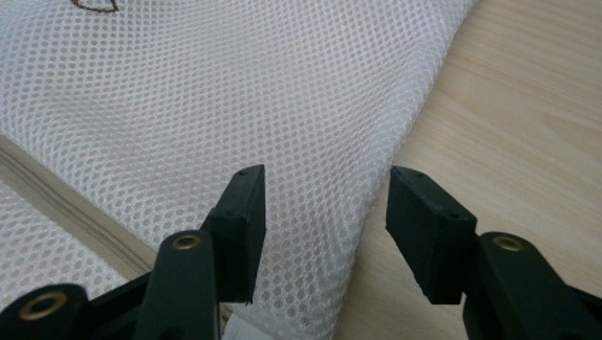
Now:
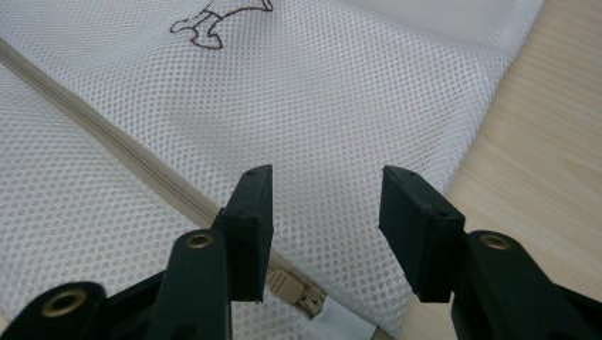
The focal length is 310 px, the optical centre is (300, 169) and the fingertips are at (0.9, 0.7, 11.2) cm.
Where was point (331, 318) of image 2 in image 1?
out of view
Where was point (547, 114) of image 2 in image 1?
[520, 61]
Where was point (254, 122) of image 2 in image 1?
[165, 102]
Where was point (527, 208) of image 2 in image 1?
[499, 178]
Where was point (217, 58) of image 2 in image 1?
[111, 23]
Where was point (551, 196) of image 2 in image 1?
[528, 160]
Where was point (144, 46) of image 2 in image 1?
[14, 13]
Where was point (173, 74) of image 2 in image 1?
[48, 44]
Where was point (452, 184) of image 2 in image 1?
[401, 154]
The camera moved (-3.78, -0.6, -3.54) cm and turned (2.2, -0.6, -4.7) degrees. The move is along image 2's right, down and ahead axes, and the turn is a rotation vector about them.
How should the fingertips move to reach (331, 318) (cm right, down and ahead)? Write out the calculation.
Match in image 1: out of view, so can't triangulate
Depth: about 13.7 cm
Right of the camera = (x - centre x) * depth / focal length = (331 - 300) * 13.7 / 310 = 1.4 cm
Down from the camera = (y - centre y) * depth / focal length = (318 - 169) * 13.7 / 310 = 6.6 cm
From the fingertips = (right, down, depth) - fingertips = (1.4, 6.6, 13.7) - (0.9, 0.7, 11.2) = (0.5, 5.9, 2.5) cm
If I closed now, would that point be between the fingertips? no
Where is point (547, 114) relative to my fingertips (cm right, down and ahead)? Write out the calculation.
Match in image 1: (520, 61)
Lens distortion: small
With the camera's turn undone = (520, 61) rotated by (-2.2, 0.6, 4.7) degrees = (530, 92)
Disparity in y = 92 - 114 = -22 px
Pixels from centre = 92 - 169 = -77 px
Depth = (focal length * move down - pixels from centre * move ahead) / disparity = (310 * (-0.6) - (-77) * (-3.54)) / (-22) = (-186 - 272.58) / (-22) = -458.58 / (-22) = 20.8 cm
Right of the camera: about 16.8 cm
Down from the camera: about -3.8 cm
From the fingertips = (right, down, depth) - fingertips = (16.8, -3.8, 20.8) - (0.9, 0.7, 11.2) = (15.9, -4.5, 9.6) cm
If I closed now, would that point be between the fingertips? no
